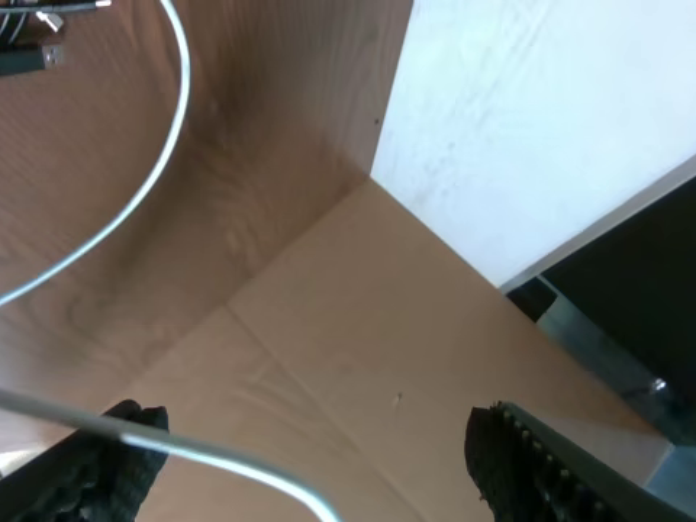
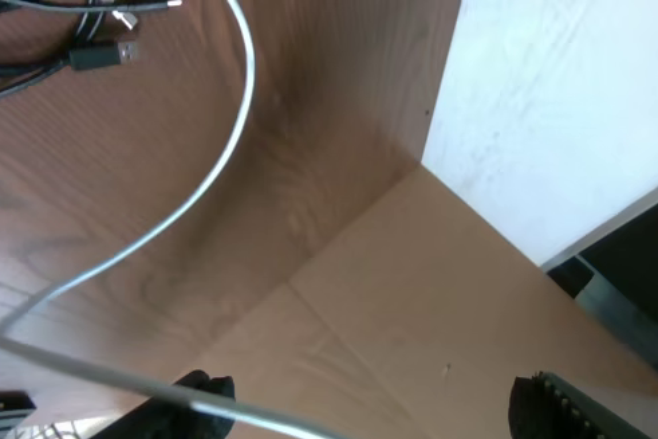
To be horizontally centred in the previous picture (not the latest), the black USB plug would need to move right.
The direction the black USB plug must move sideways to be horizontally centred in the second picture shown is right.
